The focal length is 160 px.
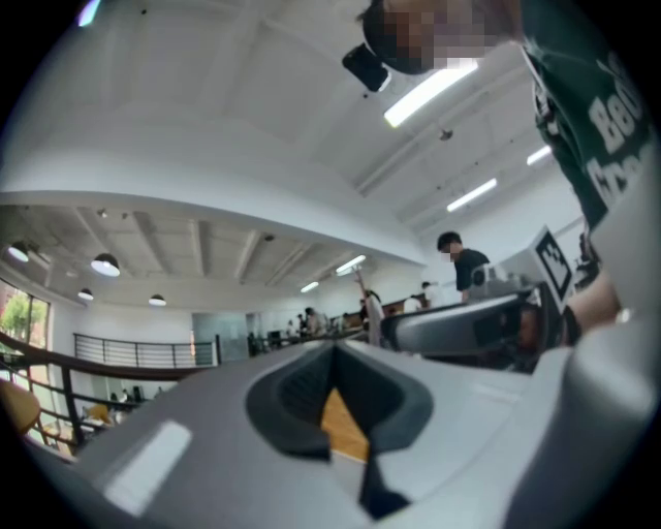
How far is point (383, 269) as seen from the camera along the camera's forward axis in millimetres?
5752

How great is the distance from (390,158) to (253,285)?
6.183 metres

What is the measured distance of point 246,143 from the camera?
153.0 centimetres

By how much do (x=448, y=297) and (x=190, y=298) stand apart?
8380 millimetres

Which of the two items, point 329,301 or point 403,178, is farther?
point 329,301

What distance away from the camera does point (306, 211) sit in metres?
1.746

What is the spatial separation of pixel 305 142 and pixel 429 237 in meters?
4.408

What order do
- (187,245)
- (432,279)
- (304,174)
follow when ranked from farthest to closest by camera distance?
(432,279)
(187,245)
(304,174)

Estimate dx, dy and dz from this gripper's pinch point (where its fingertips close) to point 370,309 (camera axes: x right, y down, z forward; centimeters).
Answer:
(35.0, 35.6, 125.7)

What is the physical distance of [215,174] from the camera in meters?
1.152

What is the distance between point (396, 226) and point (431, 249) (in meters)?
1.821

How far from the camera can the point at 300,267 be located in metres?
5.519

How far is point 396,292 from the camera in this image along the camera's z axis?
206.92 inches

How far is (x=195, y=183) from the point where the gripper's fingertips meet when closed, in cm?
165.6

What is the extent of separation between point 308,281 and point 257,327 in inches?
104.12

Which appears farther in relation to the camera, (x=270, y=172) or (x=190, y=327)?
(x=190, y=327)

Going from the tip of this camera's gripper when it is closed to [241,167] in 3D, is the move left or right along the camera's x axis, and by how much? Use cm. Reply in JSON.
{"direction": "left", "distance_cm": 96.2}

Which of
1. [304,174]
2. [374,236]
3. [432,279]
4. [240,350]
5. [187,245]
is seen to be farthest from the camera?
[240,350]

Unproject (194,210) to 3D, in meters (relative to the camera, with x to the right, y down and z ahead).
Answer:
(-1.120, -0.448, 1.004)

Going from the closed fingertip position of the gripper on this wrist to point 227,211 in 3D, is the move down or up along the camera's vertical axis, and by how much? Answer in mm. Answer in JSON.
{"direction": "up", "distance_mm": 503}

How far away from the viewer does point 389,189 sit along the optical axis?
313.5 centimetres

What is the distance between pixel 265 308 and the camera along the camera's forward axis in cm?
586.6

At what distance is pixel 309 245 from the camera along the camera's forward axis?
418.3cm

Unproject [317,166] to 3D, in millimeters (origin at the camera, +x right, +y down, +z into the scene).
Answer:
(-219, -1618, 2327)

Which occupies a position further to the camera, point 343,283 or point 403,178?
point 343,283

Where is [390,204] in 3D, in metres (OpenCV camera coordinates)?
(1.480, -1.495, 3.565)

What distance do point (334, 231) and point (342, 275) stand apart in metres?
4.165
